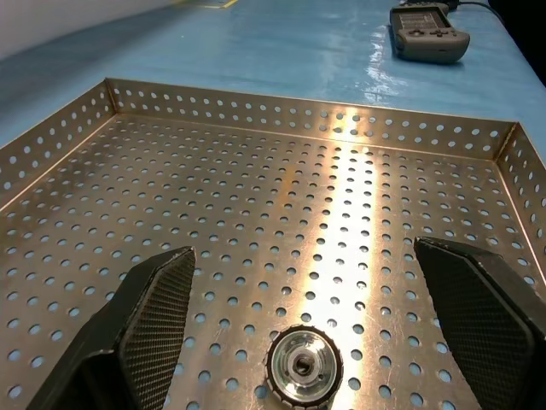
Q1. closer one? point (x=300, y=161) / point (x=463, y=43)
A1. point (x=300, y=161)

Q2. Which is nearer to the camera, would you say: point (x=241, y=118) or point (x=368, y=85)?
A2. point (x=241, y=118)

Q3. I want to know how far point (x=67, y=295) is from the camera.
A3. 9.3 in

